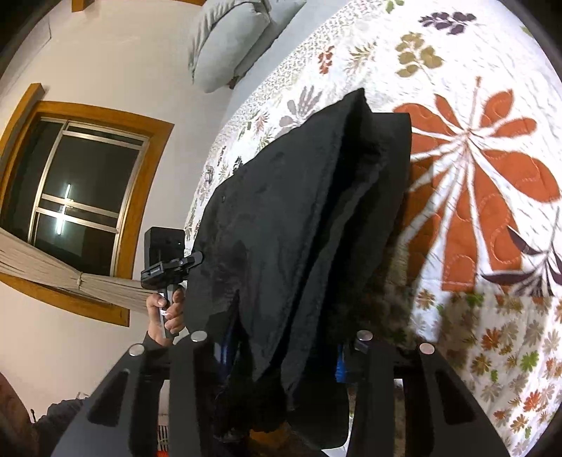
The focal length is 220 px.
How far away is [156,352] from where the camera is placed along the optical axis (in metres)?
0.07

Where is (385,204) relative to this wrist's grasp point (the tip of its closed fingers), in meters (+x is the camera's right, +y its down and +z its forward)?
(0.053, -0.055, -0.027)

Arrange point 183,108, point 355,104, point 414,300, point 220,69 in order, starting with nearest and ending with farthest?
point 355,104, point 414,300, point 220,69, point 183,108

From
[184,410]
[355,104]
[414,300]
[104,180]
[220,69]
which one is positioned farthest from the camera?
[104,180]

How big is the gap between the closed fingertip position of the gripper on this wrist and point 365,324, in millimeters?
66

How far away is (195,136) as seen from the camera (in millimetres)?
1605

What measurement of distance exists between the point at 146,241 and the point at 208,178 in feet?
1.99

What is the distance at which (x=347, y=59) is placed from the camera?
24.7 centimetres

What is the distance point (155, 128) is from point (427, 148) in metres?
1.95

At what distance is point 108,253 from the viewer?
4.344 ft

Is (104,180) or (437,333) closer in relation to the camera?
(437,333)

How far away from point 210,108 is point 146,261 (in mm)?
1836

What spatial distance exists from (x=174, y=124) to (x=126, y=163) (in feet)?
1.71

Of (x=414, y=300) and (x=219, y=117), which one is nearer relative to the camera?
(x=414, y=300)

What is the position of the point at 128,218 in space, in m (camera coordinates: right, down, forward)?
(-1.181, -0.164, 1.369)

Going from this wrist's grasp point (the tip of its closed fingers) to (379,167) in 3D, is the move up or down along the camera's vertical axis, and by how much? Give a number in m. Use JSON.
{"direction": "up", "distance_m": 0.074}

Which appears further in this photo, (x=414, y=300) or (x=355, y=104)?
(x=414, y=300)

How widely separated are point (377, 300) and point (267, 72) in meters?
0.84

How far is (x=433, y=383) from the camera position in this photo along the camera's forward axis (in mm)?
49

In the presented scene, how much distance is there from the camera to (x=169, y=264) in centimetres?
31.5

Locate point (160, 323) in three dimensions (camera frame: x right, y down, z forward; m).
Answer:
(-0.249, 0.173, 0.373)

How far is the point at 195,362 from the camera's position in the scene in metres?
0.06

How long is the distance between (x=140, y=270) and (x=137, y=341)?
601mm

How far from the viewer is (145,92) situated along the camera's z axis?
1.30 metres

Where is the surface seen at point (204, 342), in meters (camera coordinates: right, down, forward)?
(-0.030, 0.041, 0.075)

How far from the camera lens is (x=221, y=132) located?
1.01 m

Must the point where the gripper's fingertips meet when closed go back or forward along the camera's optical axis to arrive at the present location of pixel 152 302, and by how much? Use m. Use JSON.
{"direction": "forward", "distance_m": 0.229}
